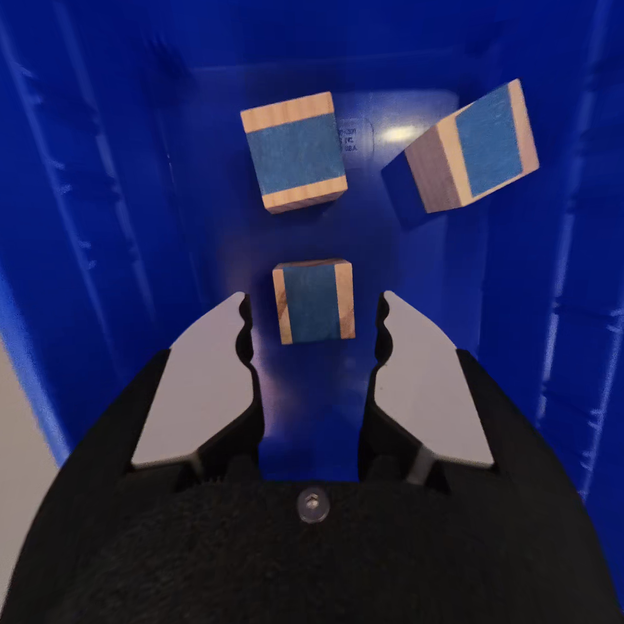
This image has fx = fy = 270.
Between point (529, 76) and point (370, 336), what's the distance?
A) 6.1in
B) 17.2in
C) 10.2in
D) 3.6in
A) 6.1in
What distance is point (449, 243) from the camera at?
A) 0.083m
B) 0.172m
B) 0.172m
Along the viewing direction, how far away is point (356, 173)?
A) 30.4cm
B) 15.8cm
B) 15.8cm
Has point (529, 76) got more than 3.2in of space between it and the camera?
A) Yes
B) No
A) Yes
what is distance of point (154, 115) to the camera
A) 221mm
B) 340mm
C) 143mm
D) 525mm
C) 143mm
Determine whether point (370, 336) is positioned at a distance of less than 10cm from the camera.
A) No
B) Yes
A) No
